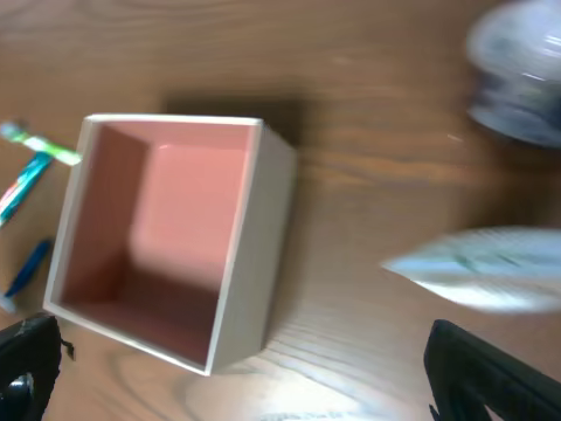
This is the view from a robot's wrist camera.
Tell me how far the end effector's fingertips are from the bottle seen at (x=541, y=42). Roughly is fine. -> Distance is 0.20 m.
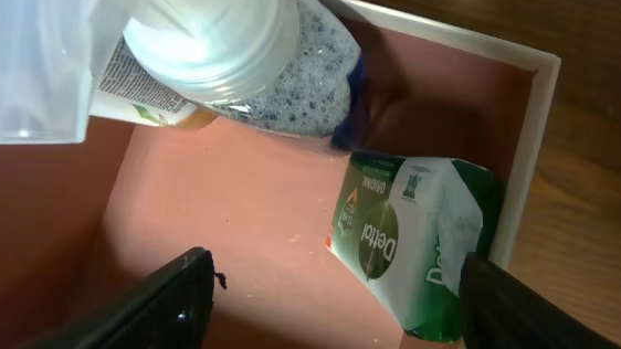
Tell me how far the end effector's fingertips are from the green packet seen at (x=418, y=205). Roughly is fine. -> Distance is 0.04 m.
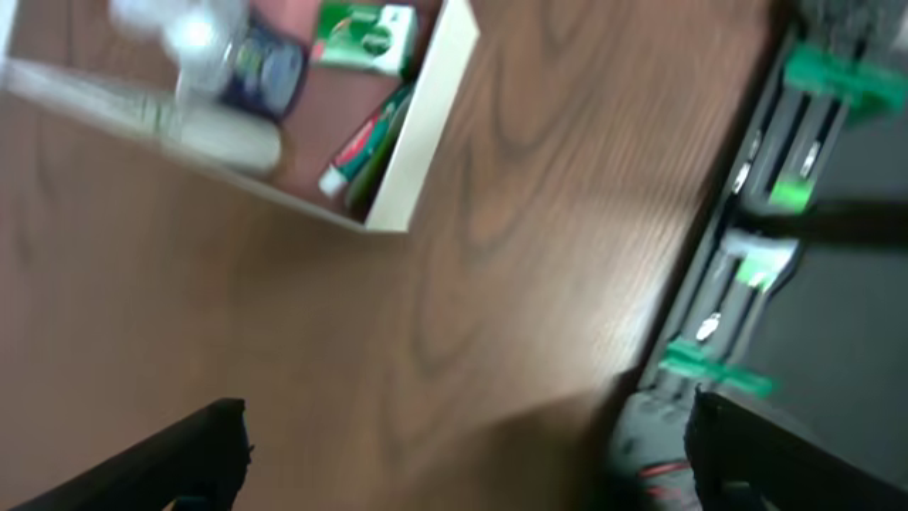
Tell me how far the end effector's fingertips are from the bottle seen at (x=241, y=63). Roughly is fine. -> Distance is 0.35 m.
